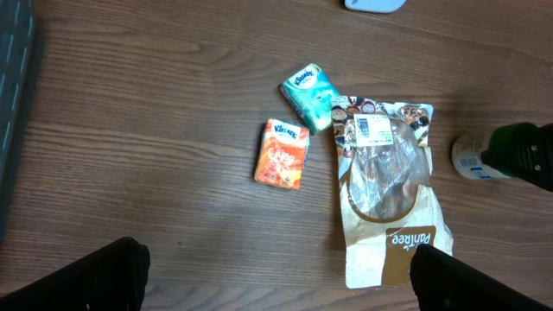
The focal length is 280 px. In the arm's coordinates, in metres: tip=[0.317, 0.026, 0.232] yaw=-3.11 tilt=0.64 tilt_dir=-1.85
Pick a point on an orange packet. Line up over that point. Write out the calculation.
Orange packet: pixel (285, 145)
Going straight down, the gripper lands at: (230, 215)
Error right in the image: about 0.057 m
Error up in the image: about 0.079 m
Image right, in the arm's axes = (cos(yaw), sin(yaw)) = (cos(-3.11), sin(-3.11)) = (-1.000, -0.032)
Image up, in the arm's axes = (-sin(yaw), cos(yaw)) = (0.032, -1.000)
Move = error right * image right + error up * image up = 0.057 * (-1.000, -0.032) + 0.079 * (0.032, -1.000) = (-0.054, -0.081) m
Target = tip + move = (0.317, 0.026) + (-0.054, -0.081) = (0.263, -0.055) m
Length of the move = sqrt((-0.054)^2 + (-0.081)^2) = 0.097 m
Lined up already (within 0.02 m)? 0.097 >= 0.02, so no
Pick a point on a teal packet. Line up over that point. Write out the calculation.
Teal packet: pixel (308, 90)
Going straight down, the gripper lands at: (230, 215)
Error right in the image: about 0.085 m
Error up in the image: about 0.149 m
Image right, in the arm's axes = (cos(yaw), sin(yaw)) = (cos(-3.11), sin(-3.11)) = (-1.000, -0.032)
Image up, in the arm's axes = (-sin(yaw), cos(yaw)) = (0.032, -1.000)
Move = error right * image right + error up * image up = 0.085 * (-1.000, -0.032) + 0.149 * (0.032, -1.000) = (-0.080, -0.152) m
Target = tip + move = (0.317, 0.026) + (-0.080, -0.152) = (0.237, -0.126) m
Length of the move = sqrt((-0.080)^2 + (-0.152)^2) = 0.172 m
Lined up already (within 0.02 m)? 0.172 >= 0.02, so no
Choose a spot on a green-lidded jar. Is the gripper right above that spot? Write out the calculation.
Green-lidded jar: pixel (507, 152)
Going straight down, the gripper lands at: (230, 215)
Error right in the image: about 0.308 m
Error up in the image: about 0.074 m
Image right, in the arm's axes = (cos(yaw), sin(yaw)) = (cos(-3.11), sin(-3.11)) = (-1.000, -0.032)
Image up, in the arm's axes = (-sin(yaw), cos(yaw)) = (0.032, -1.000)
Move = error right * image right + error up * image up = 0.308 * (-1.000, -0.032) + 0.074 * (0.032, -1.000) = (-0.306, -0.084) m
Target = tip + move = (0.317, 0.026) + (-0.306, -0.084) = (0.011, -0.058) m
Length of the move = sqrt((-0.306)^2 + (-0.084)^2) = 0.317 m
Lined up (within 0.02 m)? 0.317 >= 0.02, so no
